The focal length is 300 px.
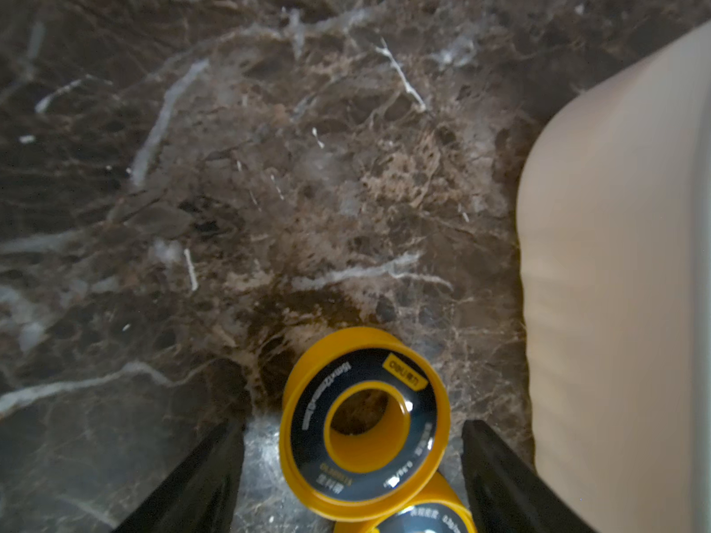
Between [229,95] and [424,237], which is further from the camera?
[424,237]

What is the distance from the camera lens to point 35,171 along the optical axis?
0.08m

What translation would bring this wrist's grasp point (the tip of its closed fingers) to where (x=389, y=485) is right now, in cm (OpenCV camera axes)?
(1.3, 1.9, 0.5)

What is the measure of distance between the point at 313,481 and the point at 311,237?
0.240 ft

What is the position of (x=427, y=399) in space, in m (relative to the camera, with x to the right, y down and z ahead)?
(0.024, 0.042, 0.101)

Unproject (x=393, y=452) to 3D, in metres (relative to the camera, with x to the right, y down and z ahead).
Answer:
(0.013, 0.058, 0.100)

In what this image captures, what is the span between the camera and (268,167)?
0.317ft

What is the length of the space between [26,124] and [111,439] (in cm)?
9.0

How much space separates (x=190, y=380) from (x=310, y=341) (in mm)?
40

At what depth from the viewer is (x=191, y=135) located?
0.09 m

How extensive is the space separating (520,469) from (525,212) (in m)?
0.08

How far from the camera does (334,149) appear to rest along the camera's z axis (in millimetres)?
101

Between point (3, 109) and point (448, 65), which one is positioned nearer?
point (3, 109)

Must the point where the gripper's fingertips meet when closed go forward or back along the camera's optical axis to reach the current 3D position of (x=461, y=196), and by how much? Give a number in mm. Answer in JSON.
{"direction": "forward", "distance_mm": 18}

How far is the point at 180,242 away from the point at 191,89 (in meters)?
0.04

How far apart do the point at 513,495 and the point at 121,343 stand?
0.11 meters

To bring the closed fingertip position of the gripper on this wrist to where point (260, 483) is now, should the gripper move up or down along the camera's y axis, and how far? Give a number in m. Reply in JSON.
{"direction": "down", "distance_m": 0.022}

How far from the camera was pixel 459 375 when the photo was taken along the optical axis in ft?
0.40

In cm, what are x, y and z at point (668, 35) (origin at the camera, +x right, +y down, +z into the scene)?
(13.2, -9.1, 12.8)

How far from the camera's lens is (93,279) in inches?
3.46

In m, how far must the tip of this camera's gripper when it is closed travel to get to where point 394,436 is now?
0.02

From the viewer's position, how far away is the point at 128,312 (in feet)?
0.30

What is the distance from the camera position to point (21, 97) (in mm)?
79

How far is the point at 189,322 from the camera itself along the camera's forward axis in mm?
95
